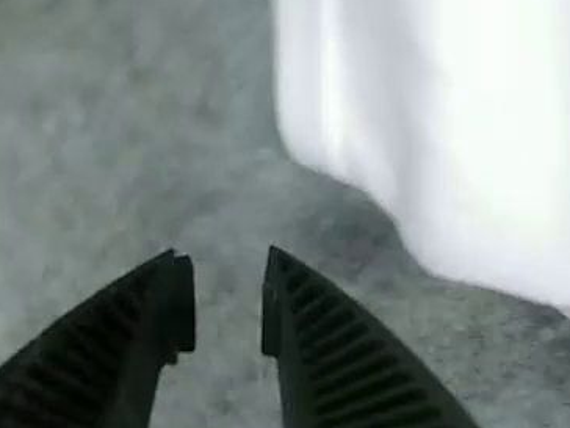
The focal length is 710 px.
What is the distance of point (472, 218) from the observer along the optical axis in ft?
0.49

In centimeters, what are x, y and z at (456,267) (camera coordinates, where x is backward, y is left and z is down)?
(-15.4, -3.6, 1.1)

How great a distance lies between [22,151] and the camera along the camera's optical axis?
5.60 inches

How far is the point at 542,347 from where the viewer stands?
170 mm

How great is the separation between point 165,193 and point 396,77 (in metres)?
0.05

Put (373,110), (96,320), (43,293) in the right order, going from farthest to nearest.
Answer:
(43,293), (373,110), (96,320)

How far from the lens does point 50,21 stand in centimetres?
12.7

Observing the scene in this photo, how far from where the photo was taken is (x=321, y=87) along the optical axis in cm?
13.4

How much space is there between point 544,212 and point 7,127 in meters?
0.11

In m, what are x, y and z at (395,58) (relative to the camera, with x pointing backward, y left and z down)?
(-0.131, -0.020, -0.029)

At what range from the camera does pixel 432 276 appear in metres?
0.16

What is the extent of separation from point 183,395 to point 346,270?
56 mm

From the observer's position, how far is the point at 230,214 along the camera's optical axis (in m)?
0.15

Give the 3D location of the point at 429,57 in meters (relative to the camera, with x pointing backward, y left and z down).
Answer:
(-0.131, -0.026, -0.029)

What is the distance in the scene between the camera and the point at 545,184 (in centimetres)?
14.5

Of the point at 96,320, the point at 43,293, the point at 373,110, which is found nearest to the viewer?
the point at 96,320

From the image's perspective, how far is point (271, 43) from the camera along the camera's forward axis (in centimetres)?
13.0

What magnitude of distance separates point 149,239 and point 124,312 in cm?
4.0

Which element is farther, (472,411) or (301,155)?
(472,411)

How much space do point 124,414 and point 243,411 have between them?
8.8cm

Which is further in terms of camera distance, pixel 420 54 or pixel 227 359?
pixel 227 359

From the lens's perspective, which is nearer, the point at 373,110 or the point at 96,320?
the point at 96,320
